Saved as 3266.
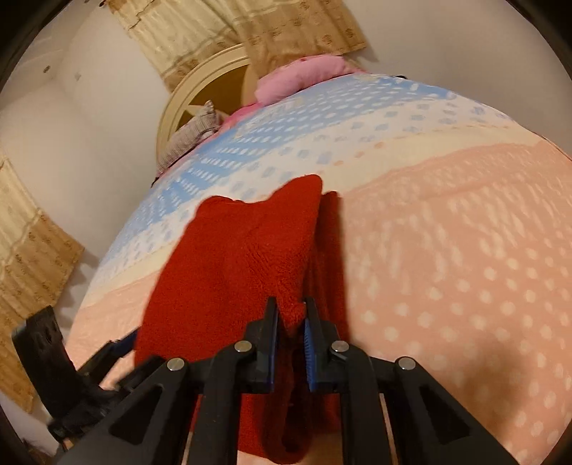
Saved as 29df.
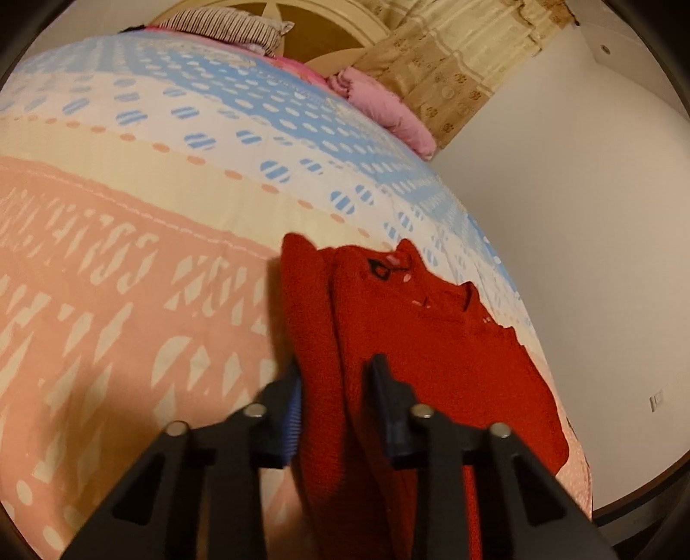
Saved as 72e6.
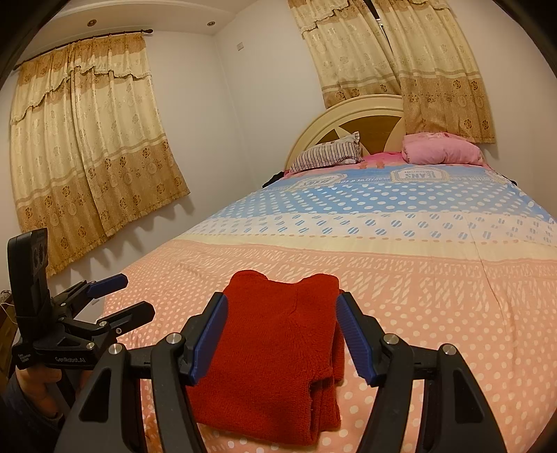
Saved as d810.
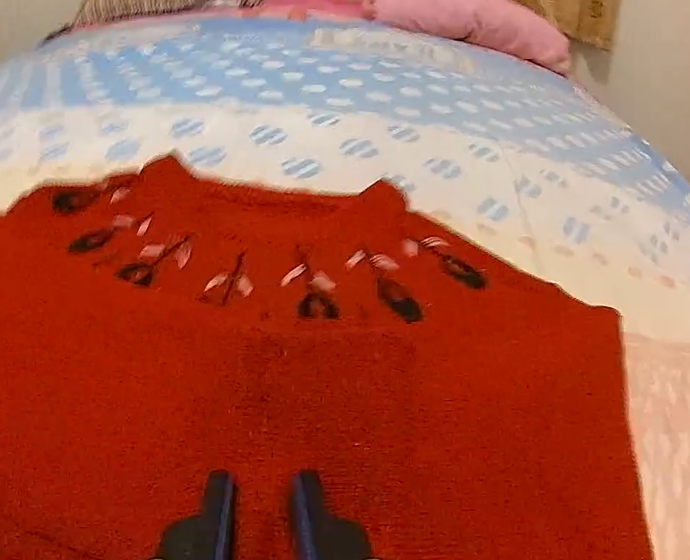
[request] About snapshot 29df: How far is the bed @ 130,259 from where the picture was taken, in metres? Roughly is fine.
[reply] 0.1 m
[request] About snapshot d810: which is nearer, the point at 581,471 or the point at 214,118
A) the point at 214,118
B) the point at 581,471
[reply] B)
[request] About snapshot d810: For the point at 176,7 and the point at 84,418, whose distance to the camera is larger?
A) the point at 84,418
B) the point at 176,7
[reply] B)
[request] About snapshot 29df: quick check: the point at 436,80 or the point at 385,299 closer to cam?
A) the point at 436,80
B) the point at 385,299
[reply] B)
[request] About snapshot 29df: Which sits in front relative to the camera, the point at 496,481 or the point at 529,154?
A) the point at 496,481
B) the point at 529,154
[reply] A)
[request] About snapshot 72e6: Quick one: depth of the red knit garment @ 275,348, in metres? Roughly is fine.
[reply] 0.2 m
